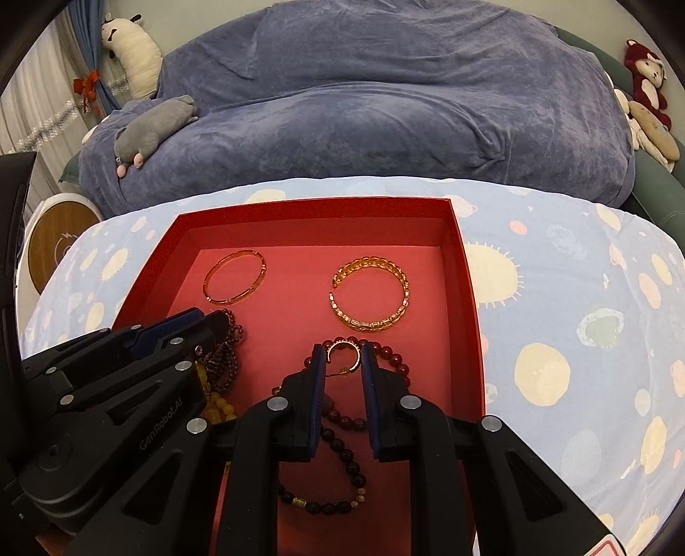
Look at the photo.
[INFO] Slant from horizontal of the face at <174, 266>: 87°
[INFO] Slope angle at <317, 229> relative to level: 87°
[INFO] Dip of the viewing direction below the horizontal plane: 51°
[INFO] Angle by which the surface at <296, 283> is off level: 1°
